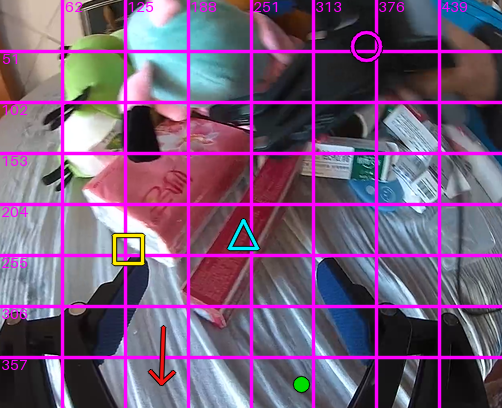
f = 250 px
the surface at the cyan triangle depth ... 15.6 cm
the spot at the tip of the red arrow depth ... 12.4 cm
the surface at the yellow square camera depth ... 18.4 cm
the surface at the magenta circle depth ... 8.3 cm
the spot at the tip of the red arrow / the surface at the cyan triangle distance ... 11.9 cm
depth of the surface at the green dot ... 13.2 cm
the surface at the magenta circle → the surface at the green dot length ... 19.8 cm
